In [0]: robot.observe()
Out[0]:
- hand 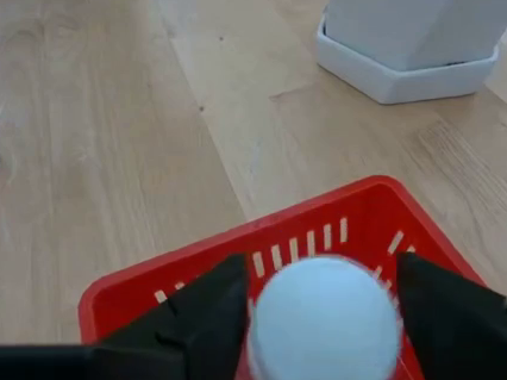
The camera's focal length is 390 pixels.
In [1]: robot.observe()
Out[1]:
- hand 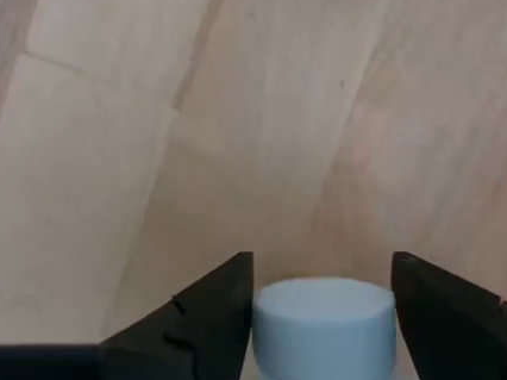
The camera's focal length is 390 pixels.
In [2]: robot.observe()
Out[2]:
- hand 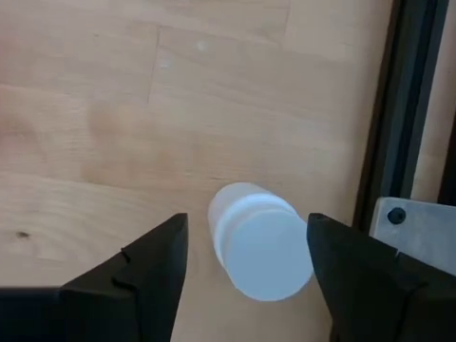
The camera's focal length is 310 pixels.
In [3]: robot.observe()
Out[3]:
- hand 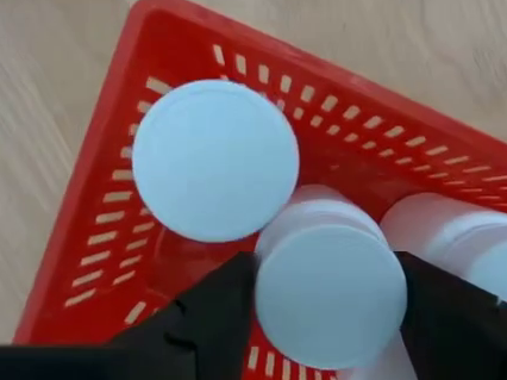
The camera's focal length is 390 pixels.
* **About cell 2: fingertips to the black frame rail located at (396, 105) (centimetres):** 13
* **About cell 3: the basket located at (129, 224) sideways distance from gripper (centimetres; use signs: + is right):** -6
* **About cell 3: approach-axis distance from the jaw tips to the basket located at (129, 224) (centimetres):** 2
